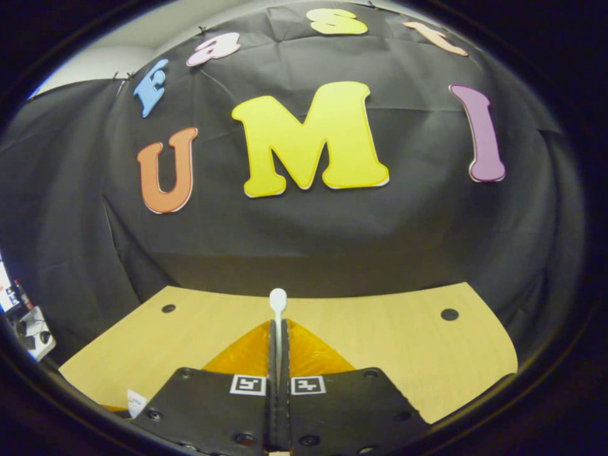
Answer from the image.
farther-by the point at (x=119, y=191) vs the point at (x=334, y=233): 0.081 m
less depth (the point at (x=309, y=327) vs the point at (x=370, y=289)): the point at (x=309, y=327)
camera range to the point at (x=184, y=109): 0.476 m
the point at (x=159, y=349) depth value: 0.313 m
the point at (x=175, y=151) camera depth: 0.512 m
